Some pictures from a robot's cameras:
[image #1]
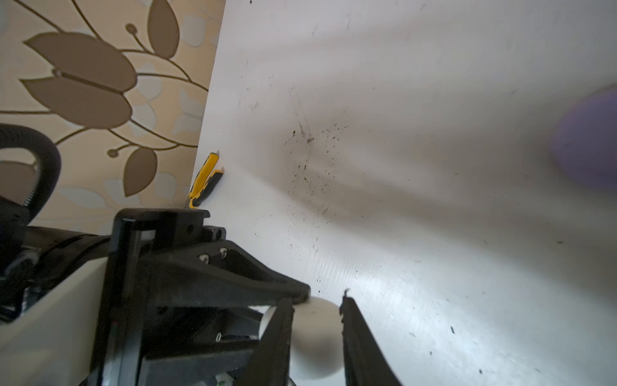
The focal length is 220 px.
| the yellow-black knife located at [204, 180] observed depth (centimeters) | 44.8 |
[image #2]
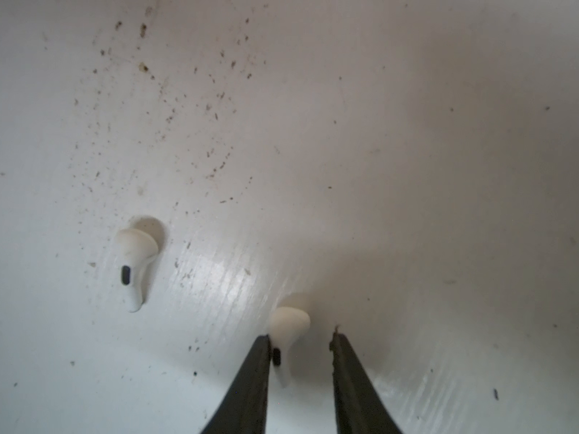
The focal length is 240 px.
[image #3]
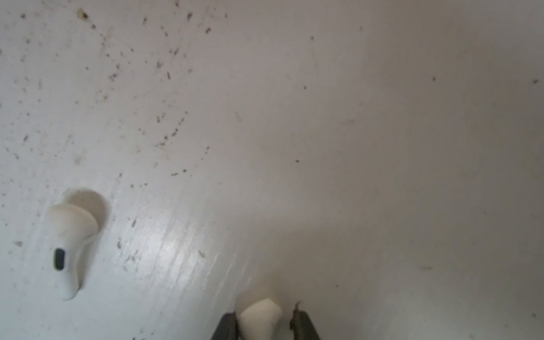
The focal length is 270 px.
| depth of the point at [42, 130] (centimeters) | 9.1 |
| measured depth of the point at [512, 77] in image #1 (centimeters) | 15.1 |
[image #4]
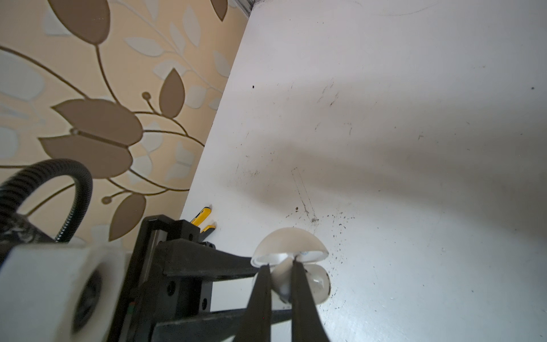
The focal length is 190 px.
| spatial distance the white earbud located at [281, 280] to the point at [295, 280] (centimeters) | 1.2 |
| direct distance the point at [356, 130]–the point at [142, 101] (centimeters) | 45.9 |
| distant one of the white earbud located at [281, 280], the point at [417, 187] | point at [417, 187] |
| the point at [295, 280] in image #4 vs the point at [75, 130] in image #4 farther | point at [75, 130] in image #4 |
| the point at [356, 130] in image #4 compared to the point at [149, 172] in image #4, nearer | point at [356, 130] in image #4 |
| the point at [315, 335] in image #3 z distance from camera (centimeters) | 8.0 |
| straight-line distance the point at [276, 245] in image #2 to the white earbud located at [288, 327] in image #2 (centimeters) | 3.2 |
